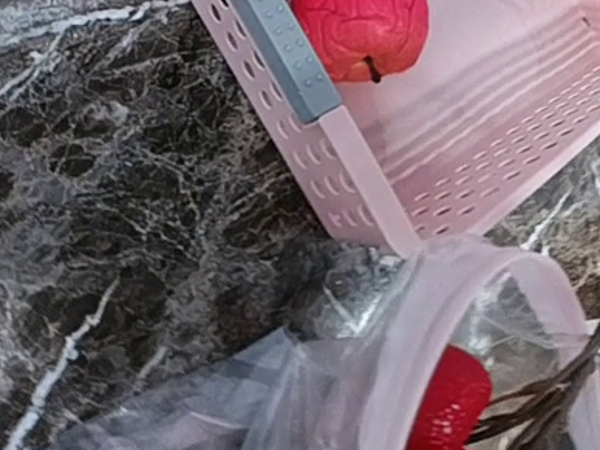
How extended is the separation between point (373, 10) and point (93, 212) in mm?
142

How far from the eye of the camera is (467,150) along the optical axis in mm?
268

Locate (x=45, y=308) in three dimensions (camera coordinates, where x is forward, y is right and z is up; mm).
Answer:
(205, -108, -34)

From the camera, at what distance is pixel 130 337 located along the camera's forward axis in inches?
8.57

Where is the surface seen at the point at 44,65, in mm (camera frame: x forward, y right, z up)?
(209, -113, 71)

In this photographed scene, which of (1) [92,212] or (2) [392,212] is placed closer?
(2) [392,212]

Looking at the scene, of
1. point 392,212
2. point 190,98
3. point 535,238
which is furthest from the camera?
point 535,238

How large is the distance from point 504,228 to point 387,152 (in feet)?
0.298

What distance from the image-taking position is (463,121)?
0.929 feet

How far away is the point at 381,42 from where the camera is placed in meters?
0.207

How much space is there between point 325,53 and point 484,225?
9.6cm

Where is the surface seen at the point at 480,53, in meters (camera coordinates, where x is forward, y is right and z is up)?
(0.291, 0.105, 0.103)

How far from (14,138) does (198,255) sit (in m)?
0.097

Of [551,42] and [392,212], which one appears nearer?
[392,212]

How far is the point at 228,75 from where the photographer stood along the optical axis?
23.9cm

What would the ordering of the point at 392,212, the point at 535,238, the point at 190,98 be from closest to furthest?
1. the point at 392,212
2. the point at 190,98
3. the point at 535,238

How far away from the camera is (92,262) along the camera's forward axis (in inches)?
8.42

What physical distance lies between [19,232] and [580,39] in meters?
0.366

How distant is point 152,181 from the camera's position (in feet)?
0.739

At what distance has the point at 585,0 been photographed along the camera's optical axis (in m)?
0.326

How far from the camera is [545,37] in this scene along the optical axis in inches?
12.38

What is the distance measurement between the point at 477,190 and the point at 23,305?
0.645 feet

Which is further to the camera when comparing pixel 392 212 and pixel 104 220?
pixel 104 220
